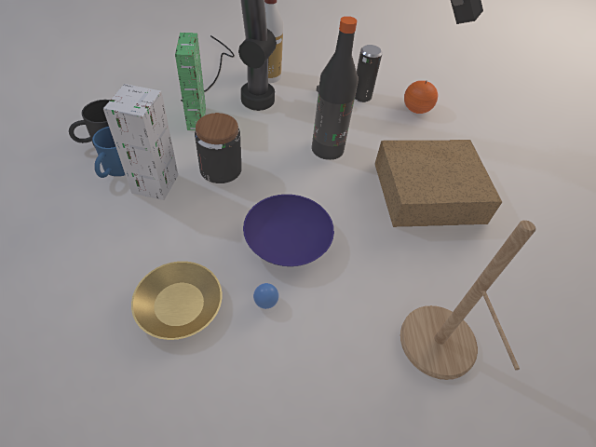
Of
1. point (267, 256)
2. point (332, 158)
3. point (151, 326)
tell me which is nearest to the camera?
point (151, 326)

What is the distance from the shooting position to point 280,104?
1.097 m

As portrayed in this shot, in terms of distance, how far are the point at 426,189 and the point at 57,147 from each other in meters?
0.788

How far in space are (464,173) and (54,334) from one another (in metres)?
0.798

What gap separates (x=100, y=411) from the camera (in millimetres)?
620

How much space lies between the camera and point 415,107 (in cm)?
107.6

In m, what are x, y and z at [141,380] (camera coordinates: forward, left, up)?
(0.651, 0.235, -0.235)

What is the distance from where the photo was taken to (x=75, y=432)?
0.601 m

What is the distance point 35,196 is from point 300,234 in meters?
0.528

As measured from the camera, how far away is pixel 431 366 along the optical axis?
2.237ft

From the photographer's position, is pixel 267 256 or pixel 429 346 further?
pixel 267 256

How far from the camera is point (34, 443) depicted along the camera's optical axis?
1.932 ft

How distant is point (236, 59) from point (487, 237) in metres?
0.812

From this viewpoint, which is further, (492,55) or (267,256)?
(492,55)

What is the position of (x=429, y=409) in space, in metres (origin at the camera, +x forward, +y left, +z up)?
(0.654, -0.198, -0.280)

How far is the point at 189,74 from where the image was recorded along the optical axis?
2.946 ft

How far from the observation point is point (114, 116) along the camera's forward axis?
0.726 m

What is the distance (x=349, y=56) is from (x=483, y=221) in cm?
42.3

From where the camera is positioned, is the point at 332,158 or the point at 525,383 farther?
the point at 332,158

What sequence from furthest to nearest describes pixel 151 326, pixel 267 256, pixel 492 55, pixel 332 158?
pixel 492 55, pixel 332 158, pixel 267 256, pixel 151 326

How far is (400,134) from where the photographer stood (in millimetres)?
1057

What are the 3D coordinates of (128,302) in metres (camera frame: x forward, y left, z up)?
(0.729, 0.284, -0.132)

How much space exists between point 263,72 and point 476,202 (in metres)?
0.556
